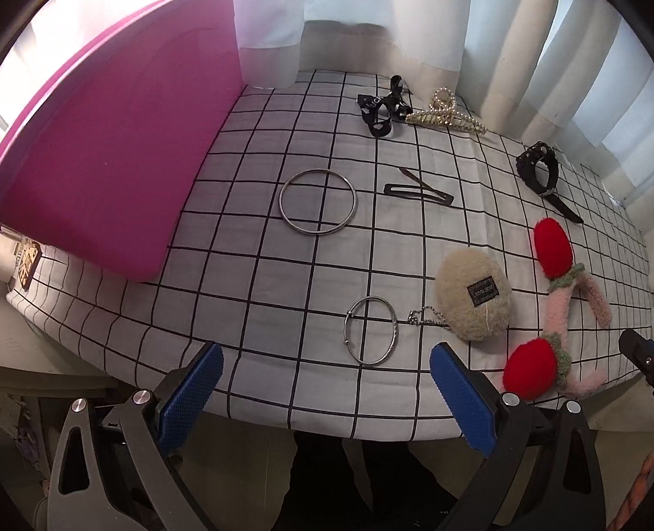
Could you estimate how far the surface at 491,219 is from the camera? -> 223 mm
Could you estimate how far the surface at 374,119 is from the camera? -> 258 mm
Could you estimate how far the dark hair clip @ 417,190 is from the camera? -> 232 mm
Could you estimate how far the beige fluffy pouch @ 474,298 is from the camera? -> 160 mm
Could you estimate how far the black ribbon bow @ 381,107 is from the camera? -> 274 mm
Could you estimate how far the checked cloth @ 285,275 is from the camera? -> 202 mm
